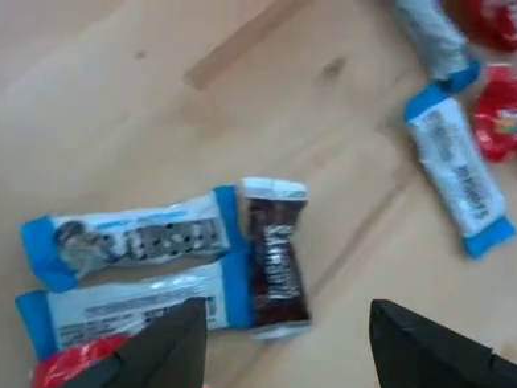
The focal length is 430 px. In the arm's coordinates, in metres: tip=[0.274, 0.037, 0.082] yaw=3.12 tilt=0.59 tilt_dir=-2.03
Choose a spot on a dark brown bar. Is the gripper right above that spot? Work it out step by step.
Dark brown bar: pixel (275, 258)
Spot straight below the gripper: (224, 319)
Error right in the image ≈ 0.022 m
Error up in the image ≈ 0.026 m
Image right, in the arm's axes = (cos(yaw), sin(yaw)) = (cos(3.12), sin(3.12)) = (-1.000, 0.022)
Image up, in the arm's axes = (-sin(yaw), cos(yaw)) = (-0.022, -1.000)
Move = error right * image right + error up * image up = 0.022 * (-1.000, 0.022) + 0.026 * (-0.022, -1.000) = (-0.023, -0.026) m
Target = tip + move = (0.274, 0.037) + (-0.023, -0.026) = (0.251, 0.011) m
Distance to move = sqrt((-0.023)^2 + (-0.026)^2) = 0.035 m
Lined up (within 0.02 m)? 0.035 >= 0.02, so no
